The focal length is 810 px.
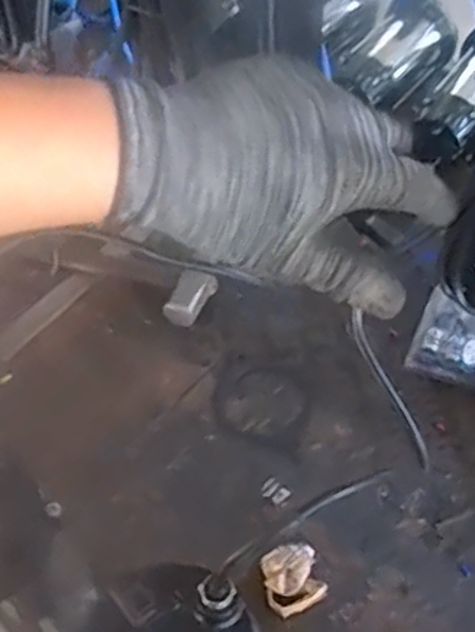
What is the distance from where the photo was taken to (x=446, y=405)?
2.979ft

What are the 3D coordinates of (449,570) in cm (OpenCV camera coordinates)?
(21.3, 25.7, 78.2)

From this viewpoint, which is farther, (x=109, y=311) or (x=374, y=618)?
(x=109, y=311)

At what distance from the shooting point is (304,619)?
2.546ft

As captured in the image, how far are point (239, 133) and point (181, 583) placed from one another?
1.002 feet

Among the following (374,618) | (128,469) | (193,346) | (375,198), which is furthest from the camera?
(193,346)

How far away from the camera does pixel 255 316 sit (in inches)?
39.38

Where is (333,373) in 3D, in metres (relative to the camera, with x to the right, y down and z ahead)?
(0.114, 0.069, 0.944)

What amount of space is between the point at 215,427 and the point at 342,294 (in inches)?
21.08

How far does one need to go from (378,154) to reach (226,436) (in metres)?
0.560

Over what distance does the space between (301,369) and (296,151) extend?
608 mm

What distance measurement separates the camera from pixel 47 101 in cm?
33.7

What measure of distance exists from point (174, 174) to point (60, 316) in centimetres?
68.1

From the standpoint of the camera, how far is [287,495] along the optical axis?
836 millimetres

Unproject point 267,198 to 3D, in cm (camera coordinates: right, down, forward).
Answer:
(1.4, -5.1, 35.8)

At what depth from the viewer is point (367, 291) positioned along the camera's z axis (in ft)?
1.249

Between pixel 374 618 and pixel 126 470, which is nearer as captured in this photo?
pixel 374 618

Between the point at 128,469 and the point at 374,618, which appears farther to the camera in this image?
the point at 128,469

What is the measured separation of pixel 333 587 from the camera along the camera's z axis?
30.93 inches

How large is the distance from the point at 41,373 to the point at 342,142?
65.6cm

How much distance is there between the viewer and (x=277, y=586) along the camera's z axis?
2.548ft

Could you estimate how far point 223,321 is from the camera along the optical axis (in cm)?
99.7

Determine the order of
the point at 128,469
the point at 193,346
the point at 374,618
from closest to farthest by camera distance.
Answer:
1. the point at 374,618
2. the point at 128,469
3. the point at 193,346
